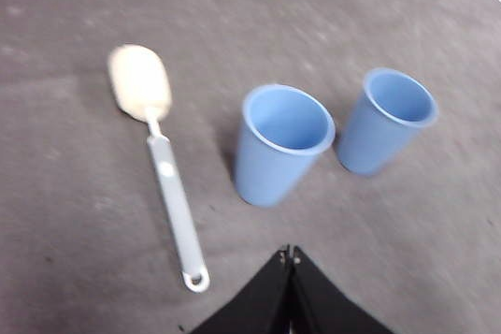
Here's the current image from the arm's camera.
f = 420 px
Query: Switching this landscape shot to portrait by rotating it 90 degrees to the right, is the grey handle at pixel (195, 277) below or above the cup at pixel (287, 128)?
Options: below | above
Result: above
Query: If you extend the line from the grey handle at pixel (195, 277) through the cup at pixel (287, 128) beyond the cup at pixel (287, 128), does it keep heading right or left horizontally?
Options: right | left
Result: right
